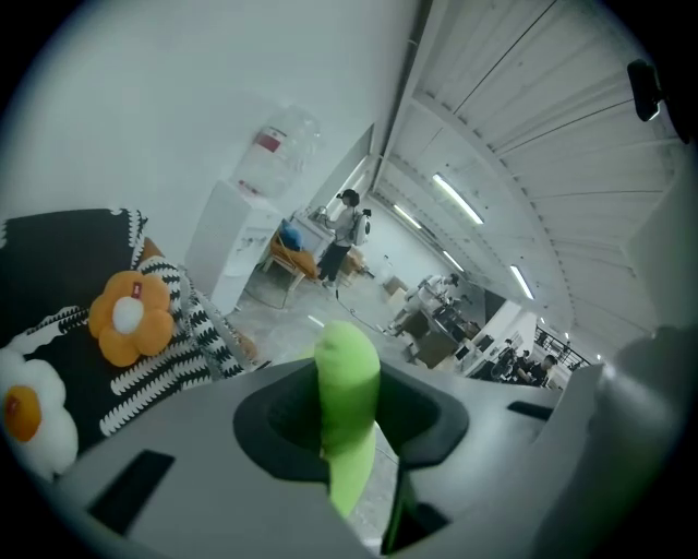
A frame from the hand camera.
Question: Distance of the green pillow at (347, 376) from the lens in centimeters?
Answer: around 8 cm

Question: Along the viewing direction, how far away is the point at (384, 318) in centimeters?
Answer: around 356 cm

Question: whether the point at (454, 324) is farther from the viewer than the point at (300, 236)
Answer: yep

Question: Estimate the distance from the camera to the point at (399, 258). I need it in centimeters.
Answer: around 560 cm

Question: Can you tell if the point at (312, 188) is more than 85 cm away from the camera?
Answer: yep

